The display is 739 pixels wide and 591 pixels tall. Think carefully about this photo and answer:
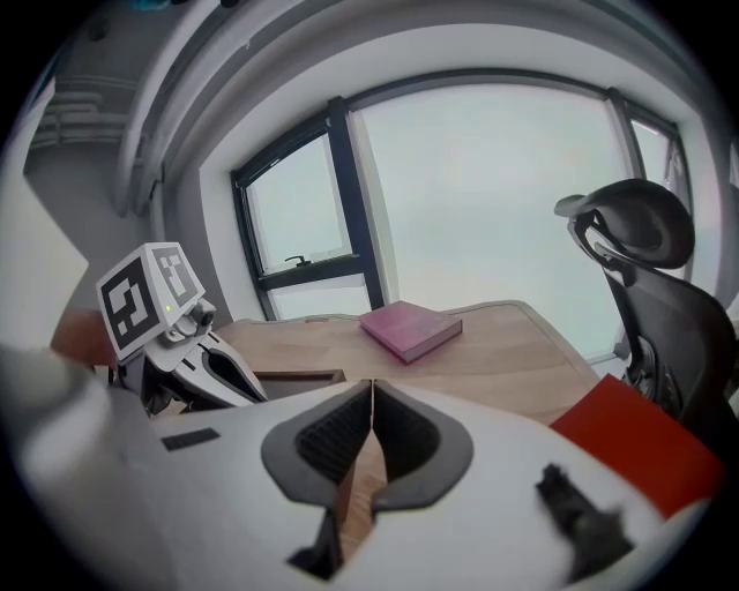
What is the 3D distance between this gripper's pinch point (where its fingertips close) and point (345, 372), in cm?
23.9

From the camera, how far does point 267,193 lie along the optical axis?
0.99 metres

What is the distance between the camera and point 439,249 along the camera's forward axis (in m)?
0.82

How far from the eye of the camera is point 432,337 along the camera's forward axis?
32.1 centimetres

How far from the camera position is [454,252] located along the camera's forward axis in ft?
2.61

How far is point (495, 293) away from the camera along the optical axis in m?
0.79

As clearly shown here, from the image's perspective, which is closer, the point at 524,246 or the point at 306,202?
the point at 524,246

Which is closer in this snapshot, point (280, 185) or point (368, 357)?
point (368, 357)

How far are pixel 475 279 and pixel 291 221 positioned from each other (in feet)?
3.70

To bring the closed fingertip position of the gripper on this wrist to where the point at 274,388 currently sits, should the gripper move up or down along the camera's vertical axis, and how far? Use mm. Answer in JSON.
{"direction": "down", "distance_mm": 64}

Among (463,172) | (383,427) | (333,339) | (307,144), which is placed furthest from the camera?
(307,144)

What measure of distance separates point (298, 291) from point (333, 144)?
2.957ft

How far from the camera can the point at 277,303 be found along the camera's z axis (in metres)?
1.24

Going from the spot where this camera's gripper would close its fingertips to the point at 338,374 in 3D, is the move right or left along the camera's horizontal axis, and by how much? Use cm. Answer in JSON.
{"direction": "left", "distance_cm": 2.9}

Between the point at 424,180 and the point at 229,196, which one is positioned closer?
the point at 424,180

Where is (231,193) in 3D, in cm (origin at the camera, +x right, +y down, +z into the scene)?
(-104.2, -74.8, 97.2)

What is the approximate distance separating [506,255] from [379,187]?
0.72 metres

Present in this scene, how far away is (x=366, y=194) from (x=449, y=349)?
0.77m

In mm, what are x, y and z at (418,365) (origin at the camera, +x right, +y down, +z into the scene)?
(83, 129, 297)

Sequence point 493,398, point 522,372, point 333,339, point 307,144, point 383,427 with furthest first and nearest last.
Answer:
point 307,144
point 333,339
point 522,372
point 493,398
point 383,427

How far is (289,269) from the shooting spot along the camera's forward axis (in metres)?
1.09

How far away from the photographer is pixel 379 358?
0.34m

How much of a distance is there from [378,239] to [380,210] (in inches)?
6.02

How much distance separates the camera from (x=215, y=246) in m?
0.89

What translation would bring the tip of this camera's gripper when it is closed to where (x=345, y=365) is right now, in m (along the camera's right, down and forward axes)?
(-0.048, 0.093, 0.236)

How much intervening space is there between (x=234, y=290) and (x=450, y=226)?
1367 mm

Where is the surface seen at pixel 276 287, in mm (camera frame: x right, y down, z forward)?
(-687, -46, 1157)
